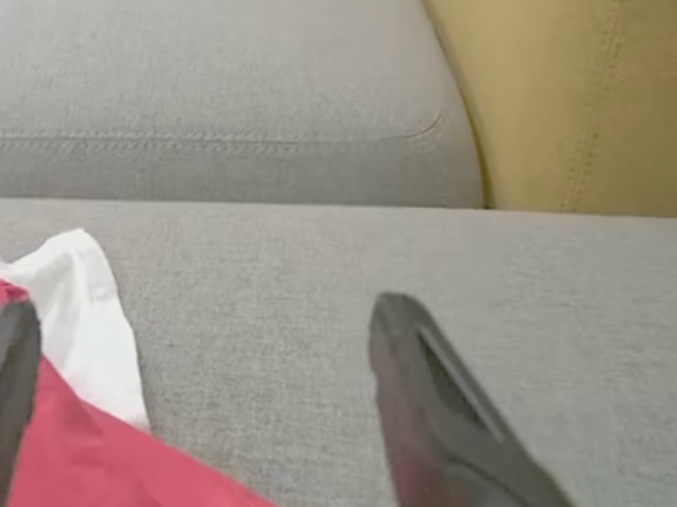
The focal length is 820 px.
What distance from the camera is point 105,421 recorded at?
0.675ft

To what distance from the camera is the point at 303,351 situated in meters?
0.285

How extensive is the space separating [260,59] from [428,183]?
15.3 cm

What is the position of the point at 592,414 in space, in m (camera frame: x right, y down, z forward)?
(0.077, 0.050, 0.271)

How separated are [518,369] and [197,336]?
10.9 centimetres

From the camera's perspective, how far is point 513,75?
56.6cm

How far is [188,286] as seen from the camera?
12.45 inches

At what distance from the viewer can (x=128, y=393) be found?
0.245m

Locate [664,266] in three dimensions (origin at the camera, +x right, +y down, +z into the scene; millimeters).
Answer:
(131, 6, 362)

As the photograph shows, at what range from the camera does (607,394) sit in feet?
0.920

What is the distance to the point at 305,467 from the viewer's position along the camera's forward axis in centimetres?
23.8

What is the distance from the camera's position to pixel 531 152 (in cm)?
55.1

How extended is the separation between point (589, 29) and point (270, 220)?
229mm

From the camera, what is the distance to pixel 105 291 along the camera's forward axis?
0.992ft

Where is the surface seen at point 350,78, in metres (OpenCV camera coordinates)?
(0.007, -0.124, 0.593)

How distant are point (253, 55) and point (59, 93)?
0.145 meters
